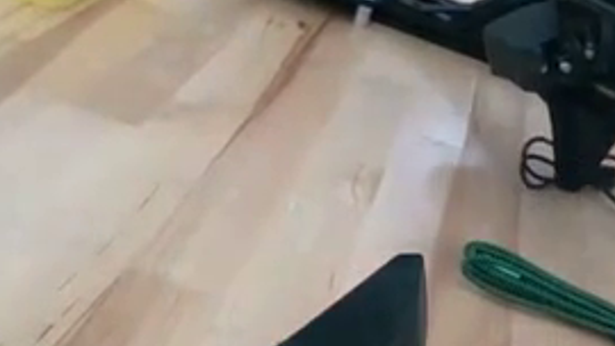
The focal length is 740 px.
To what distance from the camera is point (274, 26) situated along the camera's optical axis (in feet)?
1.976

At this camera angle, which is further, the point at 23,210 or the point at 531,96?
the point at 531,96

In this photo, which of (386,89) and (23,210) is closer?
(23,210)

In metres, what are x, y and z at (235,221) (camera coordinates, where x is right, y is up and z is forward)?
(-0.035, -0.025, 0.401)

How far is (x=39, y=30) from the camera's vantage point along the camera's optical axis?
51.0cm

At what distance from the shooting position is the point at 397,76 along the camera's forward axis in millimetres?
581

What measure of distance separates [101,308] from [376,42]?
36.1cm

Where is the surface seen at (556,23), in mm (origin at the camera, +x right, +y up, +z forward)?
(154, 93, 438)

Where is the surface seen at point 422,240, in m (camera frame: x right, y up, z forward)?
(0.067, -0.039, 0.423)

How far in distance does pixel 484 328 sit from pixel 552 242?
10.6 cm

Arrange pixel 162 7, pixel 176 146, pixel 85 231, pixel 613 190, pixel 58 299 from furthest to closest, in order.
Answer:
pixel 162 7 → pixel 613 190 → pixel 176 146 → pixel 85 231 → pixel 58 299

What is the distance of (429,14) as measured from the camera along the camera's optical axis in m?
0.645

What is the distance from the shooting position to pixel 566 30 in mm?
429

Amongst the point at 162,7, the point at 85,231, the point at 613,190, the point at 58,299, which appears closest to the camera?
the point at 58,299

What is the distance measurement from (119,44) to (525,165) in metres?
0.285

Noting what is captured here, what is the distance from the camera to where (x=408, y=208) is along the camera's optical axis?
44.6 cm

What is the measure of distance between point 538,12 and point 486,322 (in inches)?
8.36

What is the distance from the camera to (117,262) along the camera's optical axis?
0.362 meters

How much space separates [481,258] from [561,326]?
0.058 meters

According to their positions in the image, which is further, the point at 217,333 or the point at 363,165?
the point at 363,165

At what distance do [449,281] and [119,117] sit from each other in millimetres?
210

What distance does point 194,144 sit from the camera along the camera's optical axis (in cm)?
44.9

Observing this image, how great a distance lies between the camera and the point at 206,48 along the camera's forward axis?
0.544 metres
